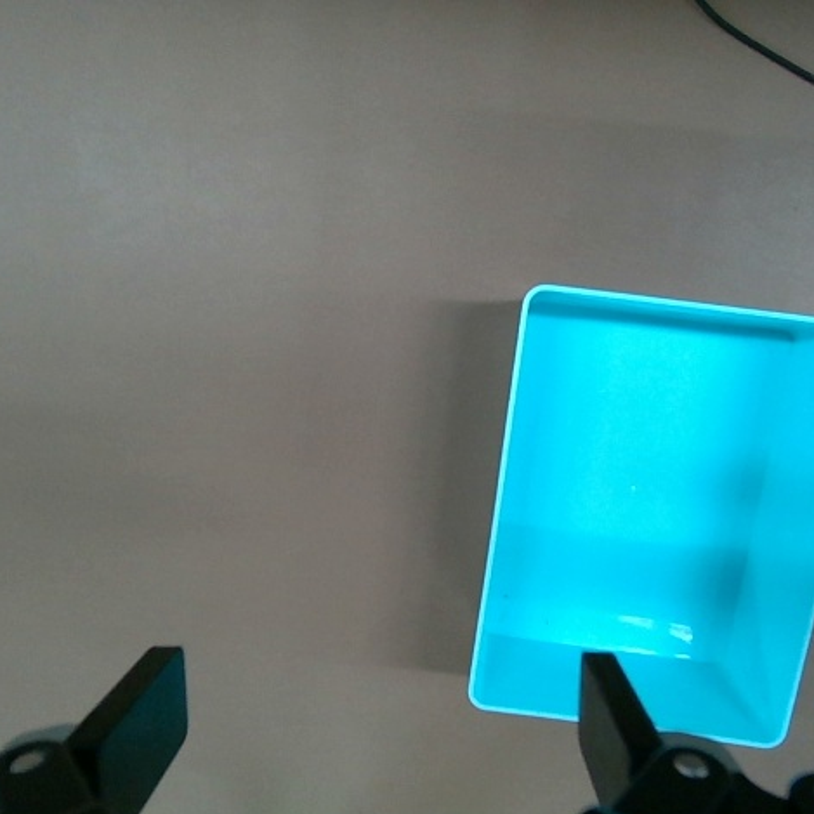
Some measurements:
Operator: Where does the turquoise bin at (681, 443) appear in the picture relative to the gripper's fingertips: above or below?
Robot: In the picture, the turquoise bin at (681, 443) is above the gripper's fingertips.
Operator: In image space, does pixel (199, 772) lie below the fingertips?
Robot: Yes.
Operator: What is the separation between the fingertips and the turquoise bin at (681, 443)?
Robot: About 43.0 cm straight-line.
